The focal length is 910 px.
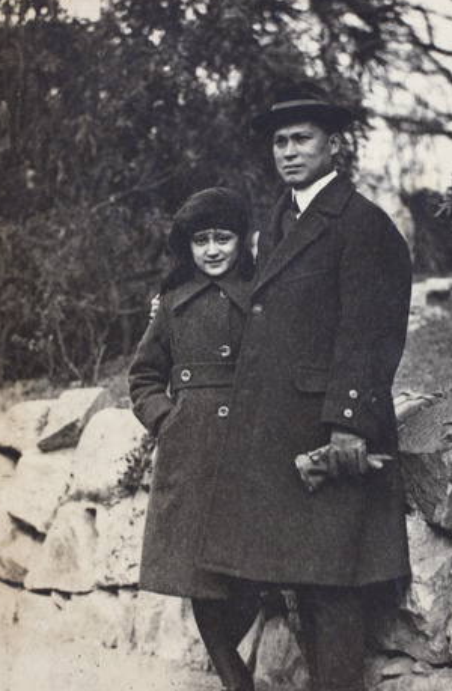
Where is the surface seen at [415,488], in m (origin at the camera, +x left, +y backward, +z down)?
(-0.65, -3.08, 0.49)

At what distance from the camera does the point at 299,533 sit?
2.77 metres

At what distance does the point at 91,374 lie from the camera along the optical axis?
23.5ft

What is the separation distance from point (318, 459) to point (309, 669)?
81cm

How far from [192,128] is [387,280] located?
3.98 metres

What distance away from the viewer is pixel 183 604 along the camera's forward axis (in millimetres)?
4058

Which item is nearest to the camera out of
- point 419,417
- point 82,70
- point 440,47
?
point 419,417

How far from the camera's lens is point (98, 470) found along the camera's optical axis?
187 inches

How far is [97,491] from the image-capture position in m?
4.71

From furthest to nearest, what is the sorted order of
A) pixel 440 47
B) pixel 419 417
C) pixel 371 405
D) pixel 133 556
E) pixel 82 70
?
pixel 82 70, pixel 440 47, pixel 133 556, pixel 419 417, pixel 371 405

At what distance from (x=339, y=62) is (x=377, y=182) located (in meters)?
0.86

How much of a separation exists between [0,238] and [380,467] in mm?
4372

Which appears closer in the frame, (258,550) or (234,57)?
(258,550)

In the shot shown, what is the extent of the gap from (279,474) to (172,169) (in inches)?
165

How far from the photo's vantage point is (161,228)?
676 cm

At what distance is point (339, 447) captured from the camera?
8.78 ft

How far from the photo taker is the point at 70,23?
21.1 feet

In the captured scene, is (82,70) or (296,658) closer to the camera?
(296,658)

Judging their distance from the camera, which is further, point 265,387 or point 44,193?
point 44,193

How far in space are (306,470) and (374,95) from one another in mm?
4233

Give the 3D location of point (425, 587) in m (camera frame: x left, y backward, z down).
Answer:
(-0.65, -2.92, 0.79)

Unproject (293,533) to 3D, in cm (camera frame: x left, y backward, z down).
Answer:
(-21, -277, 58)

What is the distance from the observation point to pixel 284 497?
281 cm
